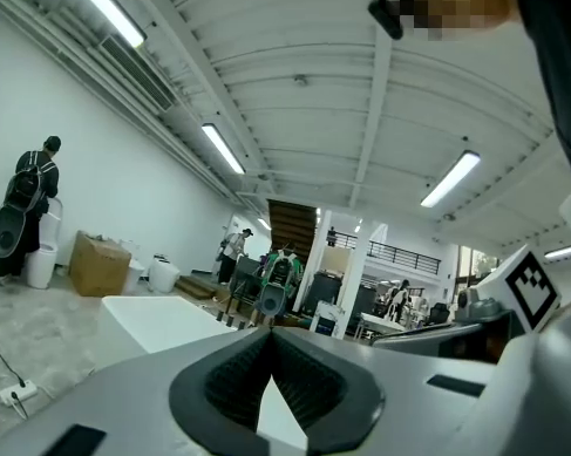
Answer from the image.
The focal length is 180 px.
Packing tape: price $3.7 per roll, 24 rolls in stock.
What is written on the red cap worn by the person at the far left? The cap is black, not red.
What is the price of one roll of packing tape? $3.7 per roll
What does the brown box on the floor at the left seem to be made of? It seems to be made of cardboard.
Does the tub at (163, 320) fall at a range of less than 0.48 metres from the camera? no
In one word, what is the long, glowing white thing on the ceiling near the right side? Light
